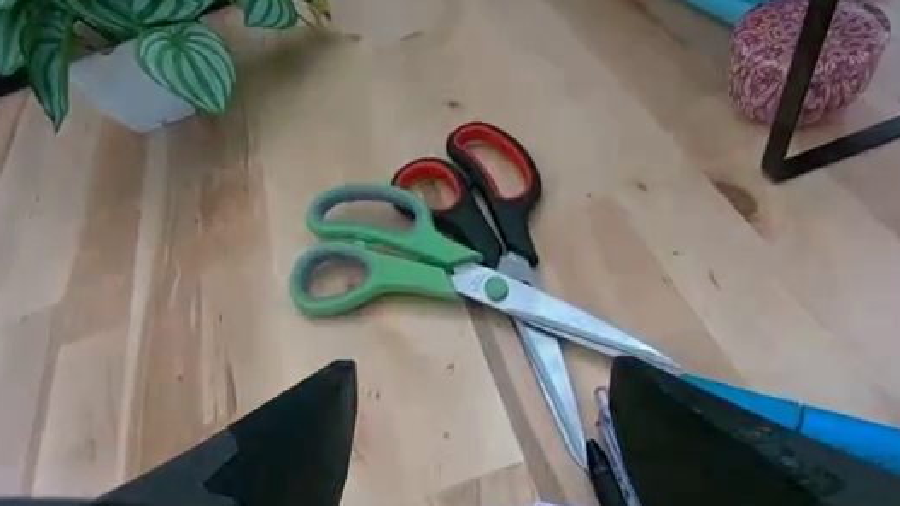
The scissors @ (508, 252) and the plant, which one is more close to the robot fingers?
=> the scissors
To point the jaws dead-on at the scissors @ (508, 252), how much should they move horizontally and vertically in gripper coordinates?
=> right by 2.7 cm / down by 2.2 cm
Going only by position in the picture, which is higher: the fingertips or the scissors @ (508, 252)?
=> the scissors @ (508, 252)
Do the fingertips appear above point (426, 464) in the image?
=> yes
